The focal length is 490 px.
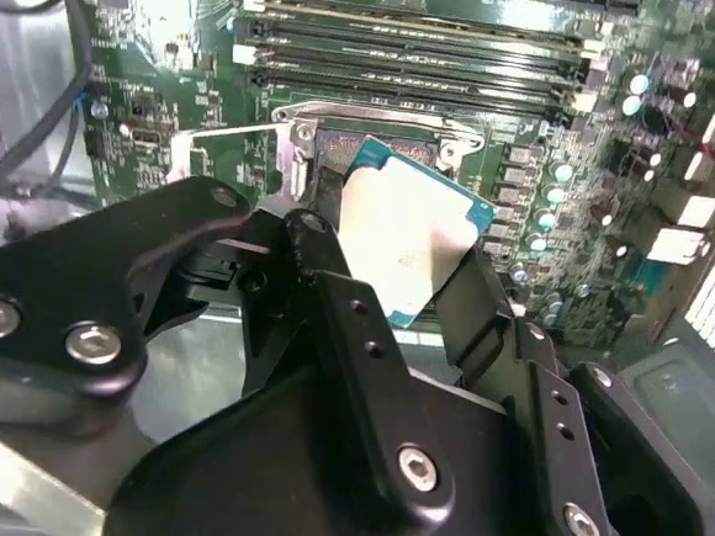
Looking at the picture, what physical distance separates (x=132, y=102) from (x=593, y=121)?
0.221 m

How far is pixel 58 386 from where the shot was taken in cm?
5.5

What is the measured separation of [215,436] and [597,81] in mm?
211

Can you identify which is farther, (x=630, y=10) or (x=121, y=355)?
(x=630, y=10)

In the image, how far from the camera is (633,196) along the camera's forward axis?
249 millimetres

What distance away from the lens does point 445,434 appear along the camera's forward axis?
0.081 metres

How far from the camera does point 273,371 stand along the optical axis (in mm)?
95

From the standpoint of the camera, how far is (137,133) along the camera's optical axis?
22.8 cm

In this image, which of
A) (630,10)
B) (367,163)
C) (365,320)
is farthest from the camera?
(630,10)

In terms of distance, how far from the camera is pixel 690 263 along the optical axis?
23.8 cm

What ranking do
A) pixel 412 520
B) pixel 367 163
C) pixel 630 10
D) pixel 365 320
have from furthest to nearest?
1. pixel 630 10
2. pixel 367 163
3. pixel 365 320
4. pixel 412 520

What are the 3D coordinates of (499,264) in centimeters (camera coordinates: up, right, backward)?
(0.2, 8.0, -27.4)

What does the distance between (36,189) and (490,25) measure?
25.5cm

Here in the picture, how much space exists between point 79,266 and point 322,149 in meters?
0.178

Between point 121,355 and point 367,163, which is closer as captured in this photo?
point 121,355

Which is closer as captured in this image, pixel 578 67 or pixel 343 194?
pixel 343 194

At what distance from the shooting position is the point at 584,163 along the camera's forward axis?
0.791ft

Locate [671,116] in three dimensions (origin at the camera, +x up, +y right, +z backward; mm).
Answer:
(72, 148, -224)

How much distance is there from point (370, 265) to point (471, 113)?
119 millimetres

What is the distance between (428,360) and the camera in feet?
0.946

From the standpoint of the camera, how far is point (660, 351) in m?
0.242

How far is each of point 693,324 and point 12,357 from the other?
0.275 meters

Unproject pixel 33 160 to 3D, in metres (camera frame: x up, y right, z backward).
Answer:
(0.058, -0.176, -0.264)
